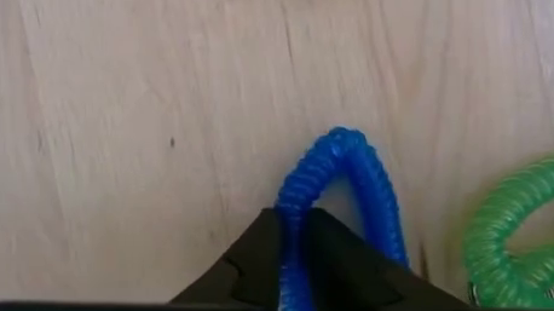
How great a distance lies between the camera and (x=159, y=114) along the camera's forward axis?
0.100m

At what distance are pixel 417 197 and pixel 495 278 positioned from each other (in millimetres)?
26

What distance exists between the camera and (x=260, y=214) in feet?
0.324

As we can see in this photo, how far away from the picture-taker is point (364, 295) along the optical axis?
63mm

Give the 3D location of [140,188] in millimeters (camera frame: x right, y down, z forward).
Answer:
(-36, 9, 100)

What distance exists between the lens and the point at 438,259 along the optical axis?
0.339 ft

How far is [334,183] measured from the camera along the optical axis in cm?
10.2

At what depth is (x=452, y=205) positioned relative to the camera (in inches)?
4.06

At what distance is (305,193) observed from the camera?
0.319 ft

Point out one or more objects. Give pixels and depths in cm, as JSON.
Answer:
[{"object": "blue spring keychain", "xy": [344, 200], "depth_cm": 10.3}]

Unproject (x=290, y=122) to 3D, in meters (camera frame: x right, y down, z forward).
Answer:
(0.003, -0.008, 0.101)

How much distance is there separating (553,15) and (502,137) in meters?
0.033

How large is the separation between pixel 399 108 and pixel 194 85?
0.173 ft

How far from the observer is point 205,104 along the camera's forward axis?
10.0 cm

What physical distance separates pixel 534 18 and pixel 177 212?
10.3cm
